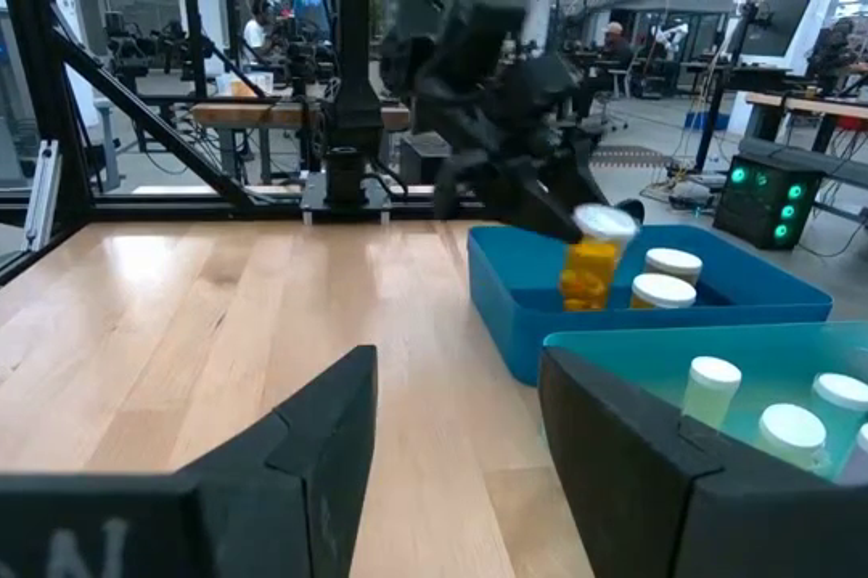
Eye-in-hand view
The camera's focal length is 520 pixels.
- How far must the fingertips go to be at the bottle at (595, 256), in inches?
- I estimate 12.7 inches.
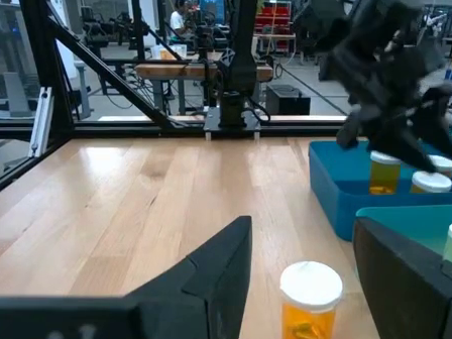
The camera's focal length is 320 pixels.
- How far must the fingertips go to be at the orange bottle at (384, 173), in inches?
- I estimate 14.8 inches.
